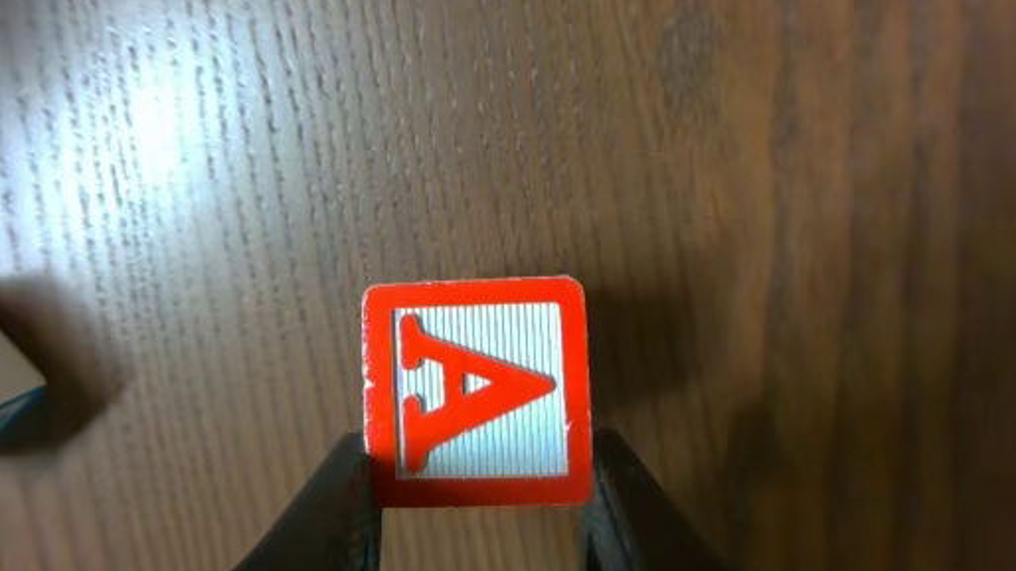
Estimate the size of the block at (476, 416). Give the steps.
Real size ≈ 3.0 cm
Endpoints: (471, 280), (480, 505)
Apparent size = sqrt((480 - 471)^2 + (505 - 280)^2) = 225 px
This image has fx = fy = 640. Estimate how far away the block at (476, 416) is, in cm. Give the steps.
Distance = focal length * real size / apparent size = 640 * 3.0 / 225 = 8.5 cm
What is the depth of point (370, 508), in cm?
7.9
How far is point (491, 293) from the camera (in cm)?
8.6
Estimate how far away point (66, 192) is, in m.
0.138
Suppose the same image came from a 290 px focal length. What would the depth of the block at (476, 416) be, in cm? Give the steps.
Distance = focal length * real size / apparent size = 290 * 3.0 / 225 = 3.9 cm
